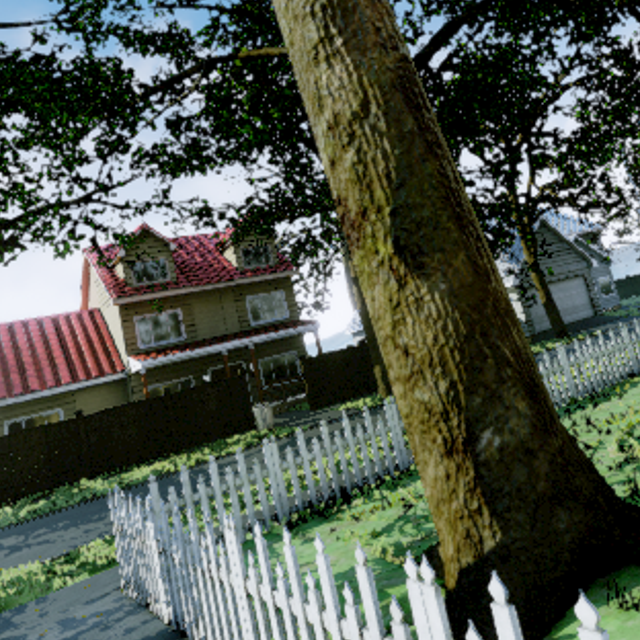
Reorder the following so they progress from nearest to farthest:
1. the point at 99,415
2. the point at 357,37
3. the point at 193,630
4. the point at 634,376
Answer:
the point at 357,37
the point at 193,630
the point at 634,376
the point at 99,415

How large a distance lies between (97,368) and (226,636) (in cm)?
2627

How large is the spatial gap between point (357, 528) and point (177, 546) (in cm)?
250

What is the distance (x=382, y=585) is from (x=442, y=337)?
2.21m

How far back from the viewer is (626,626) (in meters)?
3.96

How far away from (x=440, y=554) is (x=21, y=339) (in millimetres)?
28736

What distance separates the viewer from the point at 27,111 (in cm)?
2616

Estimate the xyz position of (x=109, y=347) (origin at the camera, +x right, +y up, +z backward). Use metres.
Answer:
(-8.82, -0.85, -31.10)

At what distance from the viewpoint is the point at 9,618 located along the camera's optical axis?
30.5ft

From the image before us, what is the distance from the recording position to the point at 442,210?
4895 mm

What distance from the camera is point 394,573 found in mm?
6017

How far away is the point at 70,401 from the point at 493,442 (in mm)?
27359

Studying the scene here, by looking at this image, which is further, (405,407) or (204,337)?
(204,337)

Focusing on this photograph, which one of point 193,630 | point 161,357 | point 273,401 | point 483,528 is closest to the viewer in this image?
point 483,528

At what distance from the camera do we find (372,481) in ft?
33.6

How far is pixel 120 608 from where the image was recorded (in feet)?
26.2

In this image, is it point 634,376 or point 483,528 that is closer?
point 483,528

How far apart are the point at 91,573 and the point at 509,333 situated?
301 inches

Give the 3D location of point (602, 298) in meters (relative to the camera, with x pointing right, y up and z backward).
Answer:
(19.59, 1.53, -43.22)

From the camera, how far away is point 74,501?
2017 cm

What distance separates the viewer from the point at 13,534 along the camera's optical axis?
17113 millimetres

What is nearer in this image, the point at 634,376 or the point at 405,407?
the point at 405,407

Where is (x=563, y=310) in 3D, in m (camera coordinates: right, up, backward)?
(13.41, 0.57, -34.67)
